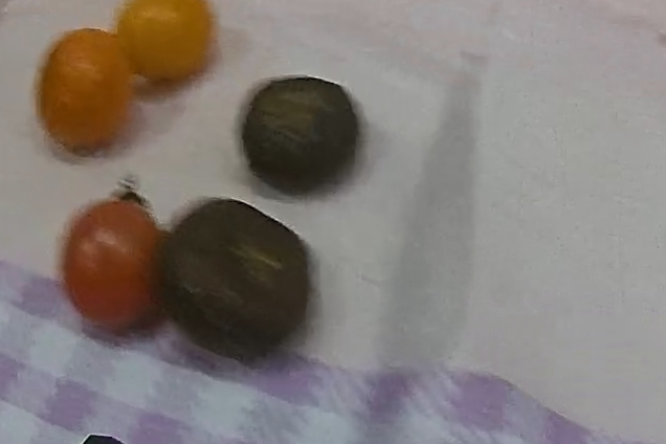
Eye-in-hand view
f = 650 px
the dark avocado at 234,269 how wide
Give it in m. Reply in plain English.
Width-wise, the dark avocado at 234,269 comes in at 0.038 metres.
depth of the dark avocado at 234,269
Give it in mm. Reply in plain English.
The dark avocado at 234,269 has a depth from the camera of 141 millimetres.
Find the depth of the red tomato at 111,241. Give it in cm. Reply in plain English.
The distance between the lens and the red tomato at 111,241 is 14.1 centimetres.
